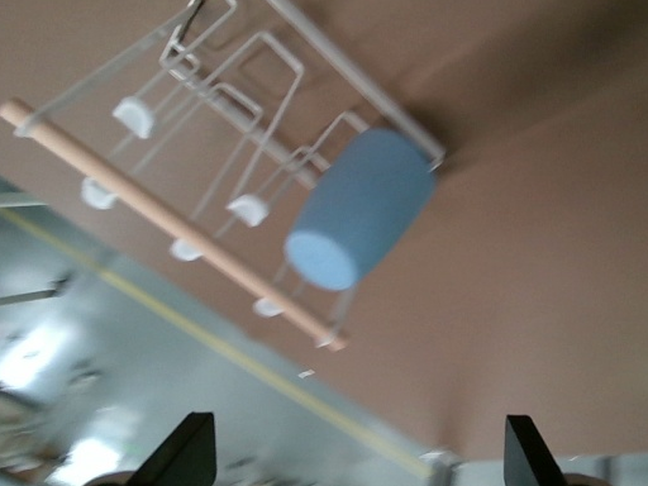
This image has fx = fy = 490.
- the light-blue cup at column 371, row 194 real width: 7 cm.
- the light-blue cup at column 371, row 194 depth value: 33 cm.
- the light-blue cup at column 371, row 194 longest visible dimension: 12 cm.
